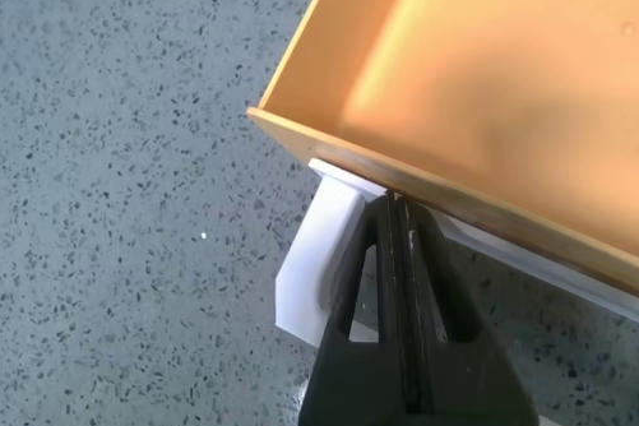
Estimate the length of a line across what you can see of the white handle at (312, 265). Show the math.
Physical size ≈ 5.4 cm
Edge pixels: (290, 333), (340, 182)
Apparent size = √((340 − 290)² + (333 − 182)²) = 159 px
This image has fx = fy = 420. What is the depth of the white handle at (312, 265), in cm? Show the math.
Distance from the camera = focal length × physical size / apparent size = 420 × 5.4 / 159 = 14.3 cm
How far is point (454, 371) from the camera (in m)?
0.08
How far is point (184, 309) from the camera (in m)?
0.18
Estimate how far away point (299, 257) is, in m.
0.14
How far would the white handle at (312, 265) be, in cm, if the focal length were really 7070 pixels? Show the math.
Distance from the camera = focal length × physical size / apparent size = 7070 × 5.4 / 159 = 240.1 cm
